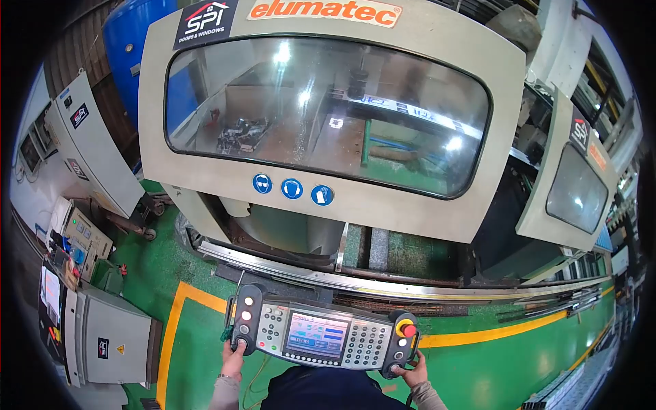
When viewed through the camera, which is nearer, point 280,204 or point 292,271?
point 280,204

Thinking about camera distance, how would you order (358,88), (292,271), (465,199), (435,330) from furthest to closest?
(435,330) → (292,271) → (358,88) → (465,199)

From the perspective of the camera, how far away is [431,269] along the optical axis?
5.270 ft

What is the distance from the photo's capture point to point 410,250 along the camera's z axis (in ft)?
5.831

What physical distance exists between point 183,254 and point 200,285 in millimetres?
374

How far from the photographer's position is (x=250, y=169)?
1.383 ft

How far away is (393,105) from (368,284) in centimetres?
88.8

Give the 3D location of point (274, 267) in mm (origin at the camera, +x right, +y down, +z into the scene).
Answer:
(-324, 338, 1103)

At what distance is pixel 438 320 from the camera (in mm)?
1342

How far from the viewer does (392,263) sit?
1689mm

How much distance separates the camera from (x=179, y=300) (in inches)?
53.08

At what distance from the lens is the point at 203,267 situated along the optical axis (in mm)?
1520

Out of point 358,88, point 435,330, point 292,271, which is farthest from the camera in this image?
point 435,330

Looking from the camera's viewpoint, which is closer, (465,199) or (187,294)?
(465,199)

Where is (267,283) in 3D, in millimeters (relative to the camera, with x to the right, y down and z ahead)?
(-453, 527, 1325)

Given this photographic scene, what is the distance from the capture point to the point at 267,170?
0.419 meters

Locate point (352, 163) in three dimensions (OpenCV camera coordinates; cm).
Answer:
(5.1, -11.8, 56.4)

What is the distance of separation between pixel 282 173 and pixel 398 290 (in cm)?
97.5

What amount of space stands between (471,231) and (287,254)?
853 millimetres

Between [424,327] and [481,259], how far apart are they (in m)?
0.721

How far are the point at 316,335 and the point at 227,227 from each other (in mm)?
854

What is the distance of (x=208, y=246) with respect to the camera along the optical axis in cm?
111.3
